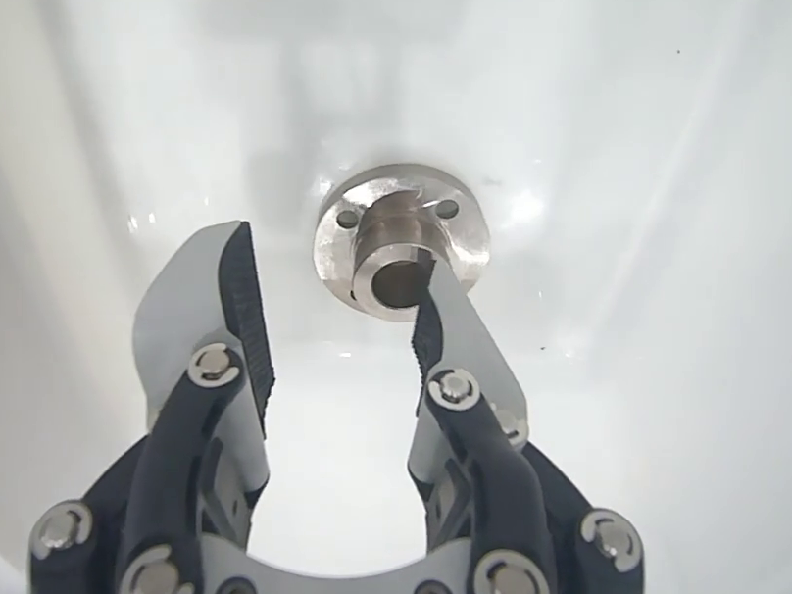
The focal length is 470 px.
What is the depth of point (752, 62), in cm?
11.6
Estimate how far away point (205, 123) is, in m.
0.135
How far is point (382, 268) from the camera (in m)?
0.134
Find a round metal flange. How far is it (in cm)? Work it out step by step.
Location: (387, 220)
Endpoints: (322, 280), (473, 199)
Size in pixels = √((473 - 322)² + (280 - 199)²) = 171 px
Physical size ≈ 5.4 cm
Depth = focal length · physical size / size in pixels = 470 · 5.4 / 171 = 14.8 cm
